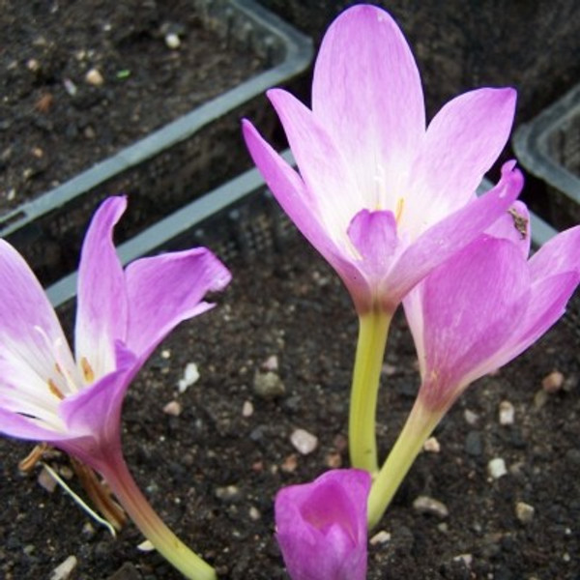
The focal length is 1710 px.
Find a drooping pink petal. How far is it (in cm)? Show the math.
Pixel: (302, 209)
Edge pixels: (242, 124), (367, 298)
Apparent span = sqrt((367 - 242)^2 + (298 - 124)^2) = 214 px
Actual span: about 5.0 cm
Distance = focal length * actual span / apparent span = 1710 * 5.0 / 214 = 40.0 cm
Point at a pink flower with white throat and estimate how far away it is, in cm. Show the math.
Pixel: (386, 161)
Edge pixels: (342, 14), (418, 280)
Apparent span = sqrt((418 - 342)^2 + (280 - 14)^2) = 277 px
Actual span: about 6.8 cm
Distance = focal length * actual span / apparent span = 1710 * 6.8 / 277 = 42.0 cm
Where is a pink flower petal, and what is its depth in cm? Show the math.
Pixel: (368, 94)
Edge pixels: (357, 7), (386, 208)
Apparent span = sqrt((386 - 357)^2 + (208 - 7)^2) = 203 px
Actual span: about 5.0 cm
Distance = focal length * actual span / apparent span = 1710 * 5.0 / 203 = 42.1 cm
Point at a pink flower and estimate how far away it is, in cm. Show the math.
Pixel: (488, 306)
Edge pixels: (420, 388), (579, 227)
Apparent span = sqrt((579 - 420)^2 + (388 - 227)^2) = 226 px
Actual span: about 5.4 cm
Distance = focal length * actual span / apparent span = 1710 * 5.4 / 226 = 40.9 cm
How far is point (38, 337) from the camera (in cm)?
42.4
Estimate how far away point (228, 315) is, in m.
0.577
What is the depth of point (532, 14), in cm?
63.6
